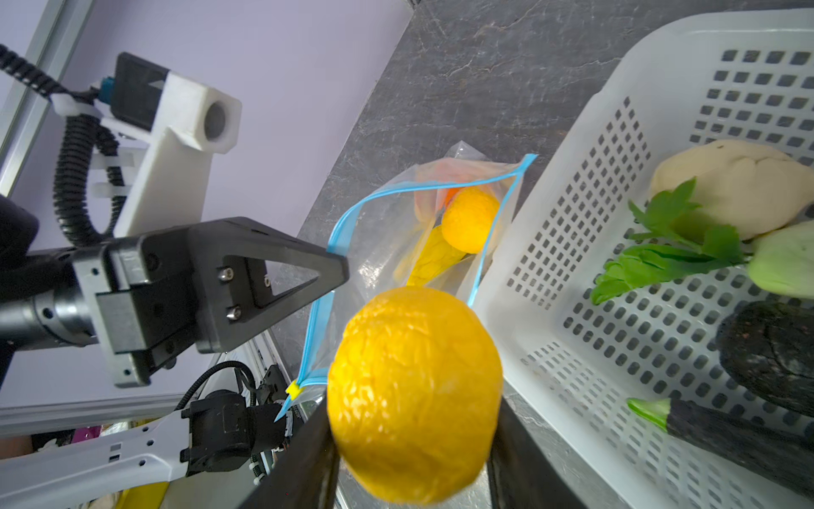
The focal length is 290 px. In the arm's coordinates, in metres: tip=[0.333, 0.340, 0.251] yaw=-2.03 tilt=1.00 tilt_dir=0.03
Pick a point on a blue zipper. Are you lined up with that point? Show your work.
Blue zipper: at (340, 228)
Going straight down, the gripper lands at: (523, 383)
Gap right in the image ≈ -0.062 m
Gap up in the image ≈ 0.083 m
Image right, in the arm's axes = (cos(yaw), sin(yaw)) = (cos(-2.03), sin(-2.03)) = (-0.443, -0.896)
Image up, in the arm's axes = (-sin(yaw), cos(yaw)) = (0.896, -0.443)
Move = gap right * image right + gap up * image up = -0.062 * (-0.443, -0.896) + 0.083 * (0.896, -0.443) = (0.102, 0.019) m
Target = tip + move = (0.333, 0.340) + (0.102, 0.019) = (0.435, 0.359) m
Distance to move = sqrt(0.102^2 + 0.019^2) = 0.104 m
Lined up (within 0.02 m)? 0.104 >= 0.02, so no
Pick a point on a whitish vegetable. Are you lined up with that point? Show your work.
Whitish vegetable: at (731, 185)
Going straight down, the gripper lands at: (523, 383)
Gap right in the image ≈ 0.139 m
Gap up in the image ≈ 0.112 m
Image right, in the arm's axes = (cos(yaw), sin(yaw)) = (cos(-2.03), sin(-2.03)) = (-0.443, -0.896)
Image up, in the arm's axes = (-sin(yaw), cos(yaw)) = (0.896, -0.443)
Move = gap right * image right + gap up * image up = 0.139 * (-0.443, -0.896) + 0.112 * (0.896, -0.443) = (0.039, -0.174) m
Target = tip + move = (0.333, 0.340) + (0.039, -0.174) = (0.372, 0.166) m
Distance to move = sqrt(0.039^2 + (-0.174)^2) = 0.178 m
Lined up (within 0.02 m)? 0.178 >= 0.02, so no
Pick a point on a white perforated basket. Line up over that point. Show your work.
White perforated basket: at (572, 175)
Going straight down, the gripper lands at: (523, 383)
Gap right in the image ≈ 0.056 m
Gap up in the image ≈ 0.136 m
Image right, in the arm's axes = (cos(yaw), sin(yaw)) = (cos(-2.03), sin(-2.03)) = (-0.443, -0.896)
Image up, in the arm's axes = (-sin(yaw), cos(yaw)) = (0.896, -0.443)
Move = gap right * image right + gap up * image up = 0.056 * (-0.443, -0.896) + 0.136 * (0.896, -0.443) = (0.097, -0.110) m
Target = tip + move = (0.333, 0.340) + (0.097, -0.110) = (0.430, 0.230) m
Distance to move = sqrt(0.097^2 + (-0.110)^2) = 0.147 m
Lined up to begin with (within 0.02 m)? 0.147 >= 0.02, so no
